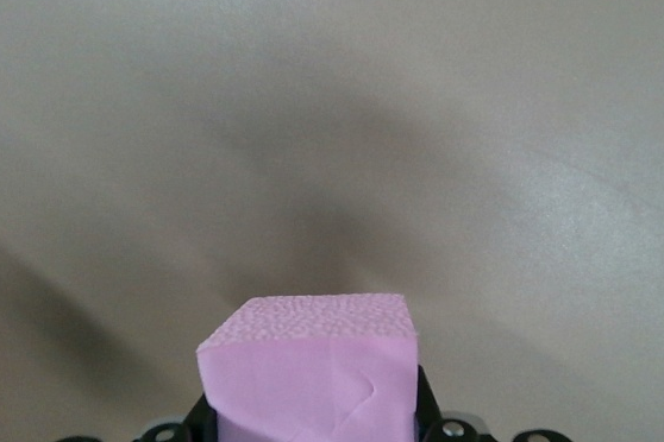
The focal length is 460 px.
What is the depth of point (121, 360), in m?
0.301
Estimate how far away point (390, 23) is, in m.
0.243
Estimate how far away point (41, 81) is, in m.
0.287
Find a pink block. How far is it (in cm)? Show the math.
Location: (308, 376)
Edges: (207, 397), (415, 397)
Apparent size = 415 - 207 = 208 px
Real size ~ 5.7 cm
Distance = focal length * real size / apparent size = 460 * 5.7 / 208 = 12.6 cm
